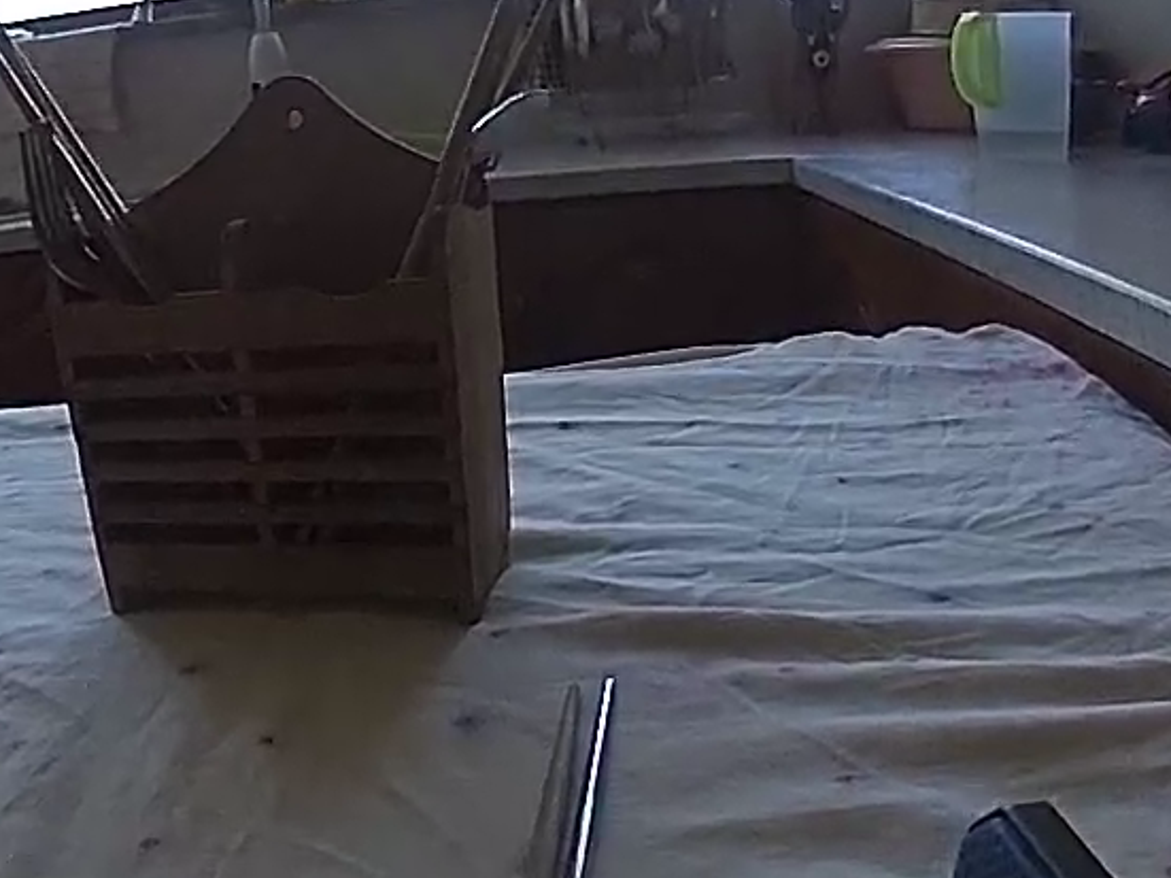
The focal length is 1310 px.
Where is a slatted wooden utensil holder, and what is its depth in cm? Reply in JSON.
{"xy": [283, 430], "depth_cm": 44.0}
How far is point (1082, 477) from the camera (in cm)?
49.1
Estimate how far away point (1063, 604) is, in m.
0.385
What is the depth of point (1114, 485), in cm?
47.5
